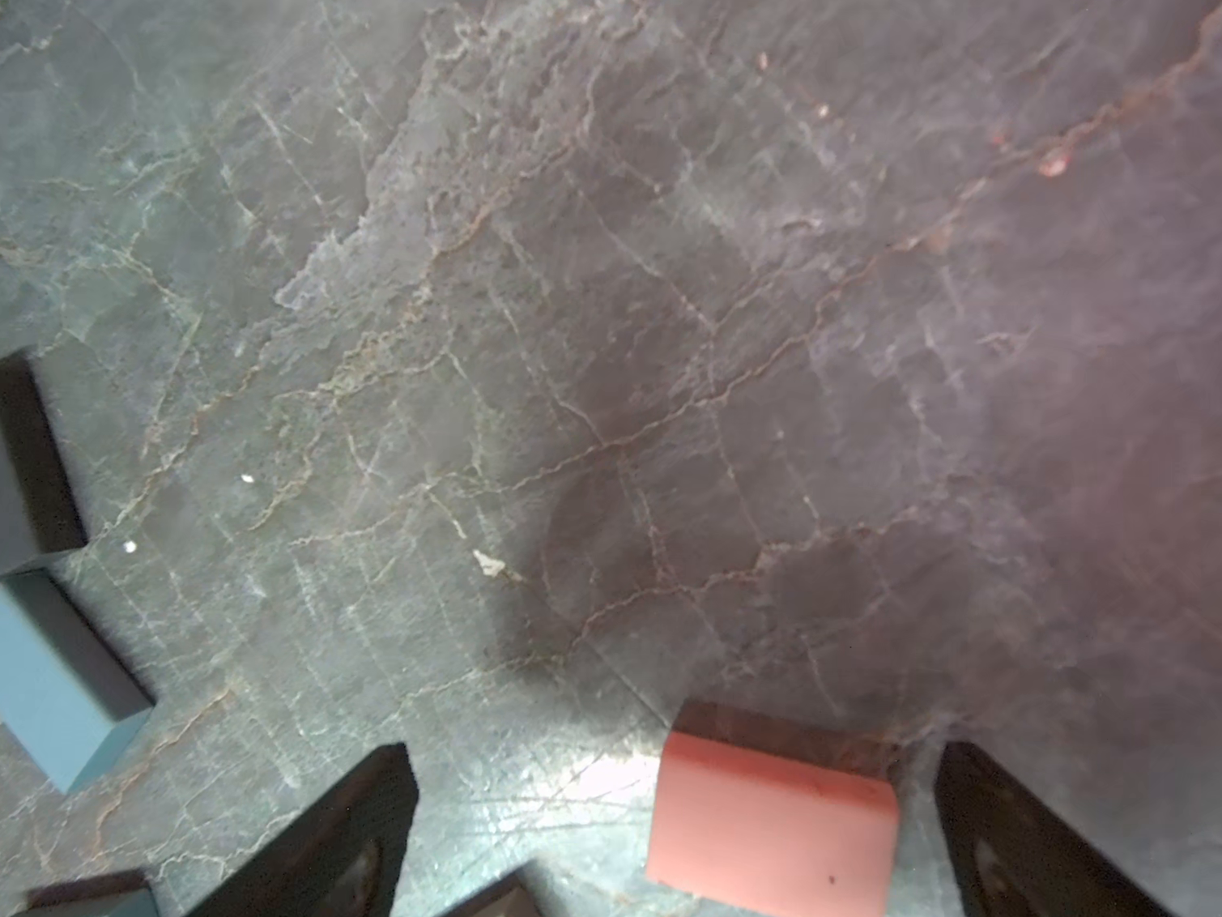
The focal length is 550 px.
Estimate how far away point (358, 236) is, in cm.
11.9
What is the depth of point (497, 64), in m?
0.11
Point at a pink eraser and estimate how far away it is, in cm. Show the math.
Location: (772, 833)
Endpoints: (654, 809), (892, 865)
Size in the image = √((892 - 654)² + (865 - 809)²) = 244 px
Physical size ≈ 4.4 cm
Distance from the camera = focal length × physical size / size in the image = 550 × 4.4 / 244 = 9.9 cm
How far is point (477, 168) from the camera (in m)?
0.11
